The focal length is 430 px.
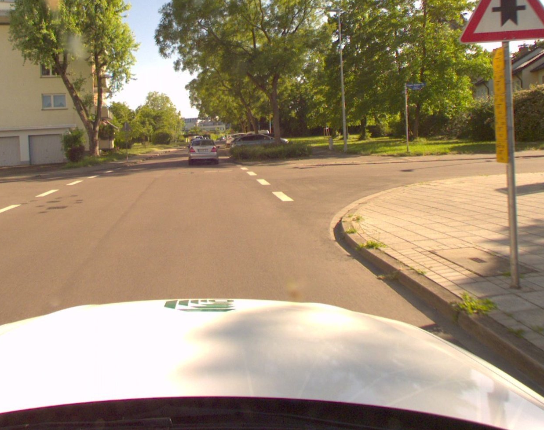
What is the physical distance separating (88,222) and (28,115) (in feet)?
102

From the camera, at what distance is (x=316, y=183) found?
42.7ft

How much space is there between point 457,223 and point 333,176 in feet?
25.5

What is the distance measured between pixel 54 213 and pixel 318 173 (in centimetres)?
944

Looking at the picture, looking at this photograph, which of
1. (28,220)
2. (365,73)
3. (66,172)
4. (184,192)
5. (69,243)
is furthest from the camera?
(365,73)

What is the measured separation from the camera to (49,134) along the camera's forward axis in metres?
28.1

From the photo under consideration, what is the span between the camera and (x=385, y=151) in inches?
917

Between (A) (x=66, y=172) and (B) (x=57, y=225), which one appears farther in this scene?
(A) (x=66, y=172)

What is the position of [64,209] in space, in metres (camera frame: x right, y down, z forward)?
(-4.81, -0.06, 9.31)

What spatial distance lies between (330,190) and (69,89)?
85.8ft

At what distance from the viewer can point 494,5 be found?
388cm

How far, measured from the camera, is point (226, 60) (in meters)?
26.3

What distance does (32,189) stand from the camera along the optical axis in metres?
13.5

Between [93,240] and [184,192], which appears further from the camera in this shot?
[184,192]

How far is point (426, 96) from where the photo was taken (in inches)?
1105

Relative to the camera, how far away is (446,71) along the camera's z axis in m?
29.4

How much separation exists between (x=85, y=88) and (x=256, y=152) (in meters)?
18.7

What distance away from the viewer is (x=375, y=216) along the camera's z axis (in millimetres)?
7904

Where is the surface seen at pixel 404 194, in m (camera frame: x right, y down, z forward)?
(2.81, -0.50, 10.23)

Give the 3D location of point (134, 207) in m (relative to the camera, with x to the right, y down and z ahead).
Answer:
(-3.14, -0.14, 9.42)

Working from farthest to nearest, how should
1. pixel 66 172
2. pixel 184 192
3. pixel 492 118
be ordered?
1. pixel 492 118
2. pixel 66 172
3. pixel 184 192

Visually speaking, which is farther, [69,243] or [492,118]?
[492,118]

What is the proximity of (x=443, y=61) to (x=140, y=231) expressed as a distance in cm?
2705
